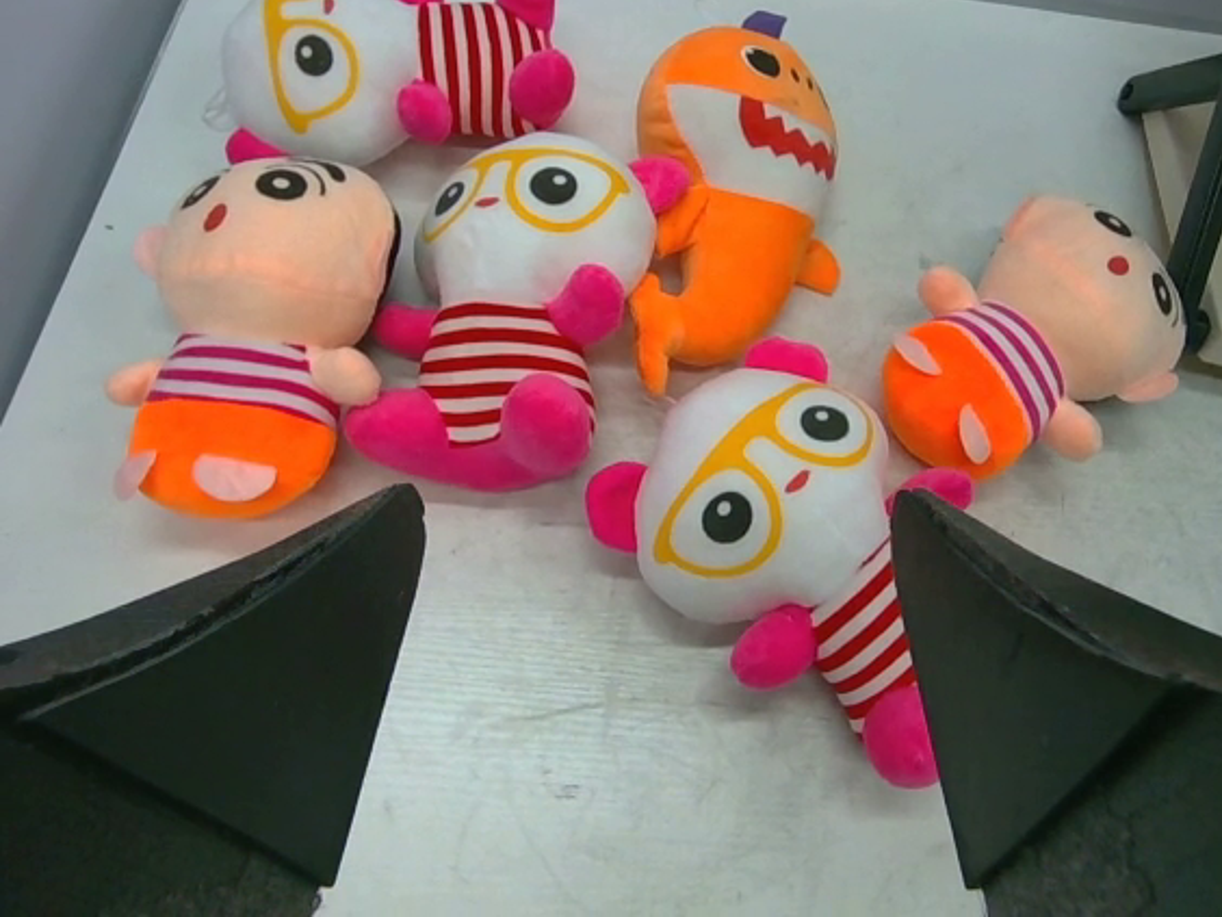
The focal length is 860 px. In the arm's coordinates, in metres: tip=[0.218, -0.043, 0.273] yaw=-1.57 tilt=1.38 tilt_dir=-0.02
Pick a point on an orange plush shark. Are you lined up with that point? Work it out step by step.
Orange plush shark: at (733, 105)
Going straight down, the gripper lands at: (603, 719)
Offset right in the picture ≈ 0.044 m
Offset up in the picture ≈ 0.286 m
Picture right, in the arm's axes = (cos(yaw), sin(yaw)) = (cos(-1.57), sin(-1.57)) = (0.001, -1.000)
Picture up, in the arm's axes = (-sin(yaw), cos(yaw)) = (1.000, 0.001)
Move = offset right × picture right + offset up × picture up = 0.044 × (0.001, -1.000) + 0.286 × (1.000, 0.001) = (0.286, -0.044) m
New position = tip + move = (0.218, -0.043) + (0.286, -0.044) = (0.504, -0.087) m
Distance to move = √(0.286² + (-0.044)²) = 0.289 m
Lined up (within 0.02 m)? 0.289 ≥ 0.02, so no
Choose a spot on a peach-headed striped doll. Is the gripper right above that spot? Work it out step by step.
Peach-headed striped doll: at (271, 261)
Going straight down, the gripper lands at: (603, 719)
Offset right in the picture ≈ -0.155 m
Offset up in the picture ≈ 0.165 m
Picture right, in the arm's axes = (cos(yaw), sin(yaw)) = (cos(-1.57), sin(-1.57)) = (0.001, -1.000)
Picture up, in the arm's axes = (-sin(yaw), cos(yaw)) = (1.000, 0.001)
Move = offset right × picture right + offset up × picture up = -0.155 × (0.001, -1.000) + 0.165 × (1.000, 0.001) = (0.165, 0.155) m
New position = tip + move = (0.218, -0.043) + (0.165, 0.155) = (0.383, 0.112) m
Distance to move = √(0.165² + 0.155²) = 0.226 m
Lined up (within 0.02 m)? 0.226 ≥ 0.02, so no
